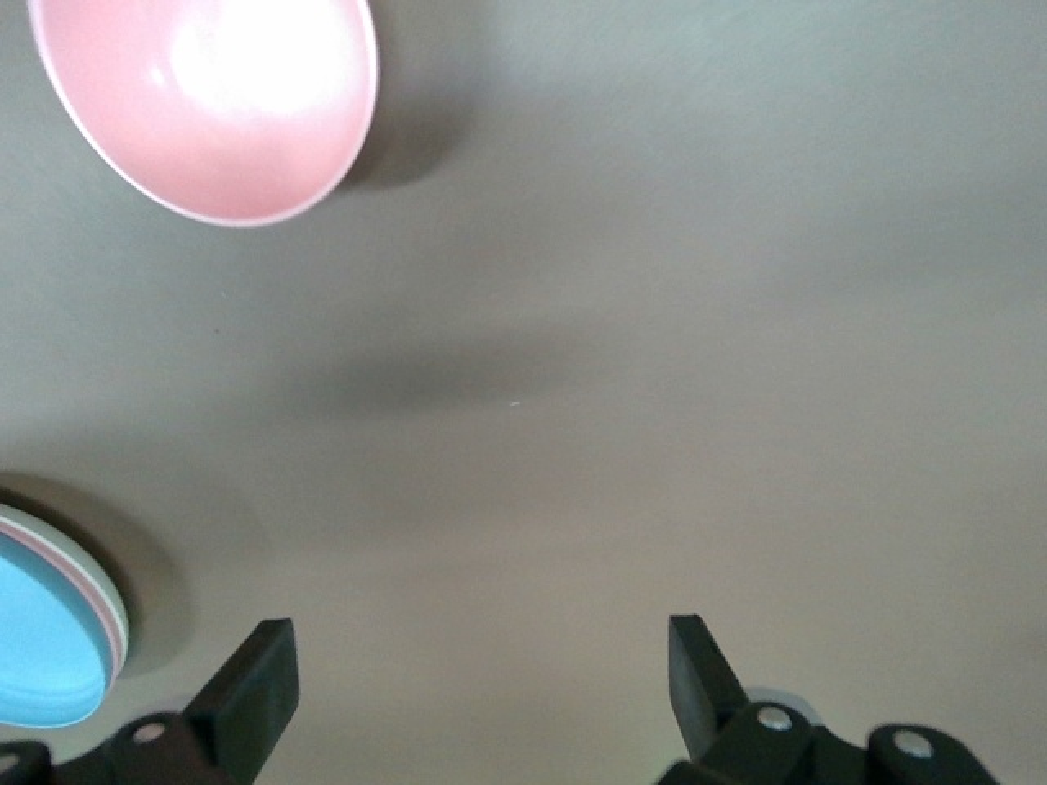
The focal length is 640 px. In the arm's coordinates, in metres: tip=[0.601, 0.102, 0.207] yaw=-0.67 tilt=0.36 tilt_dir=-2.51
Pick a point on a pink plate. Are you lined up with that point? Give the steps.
Pink plate: at (231, 107)
Spot straight below the gripper: (541, 330)
Error right in the picture ≈ -0.151 m
Error up in the picture ≈ 0.116 m
Picture right, in the arm's axes = (cos(yaw), sin(yaw)) = (cos(-0.67), sin(-0.67)) = (0.784, -0.621)
Picture up, in the arm's axes = (-sin(yaw), cos(yaw)) = (0.621, 0.784)
Move = error right * picture right + error up * picture up = -0.151 * (0.784, -0.621) + 0.116 * (0.621, 0.784) = (-0.046, 0.185) m
Goal = tip + move = (0.601, 0.102) + (-0.046, 0.185) = (0.555, 0.287) m
Length of the move = sqrt((-0.046)^2 + 0.185^2) = 0.191 m
Lined up (within 0.02 m)? 0.191 >= 0.02, so no
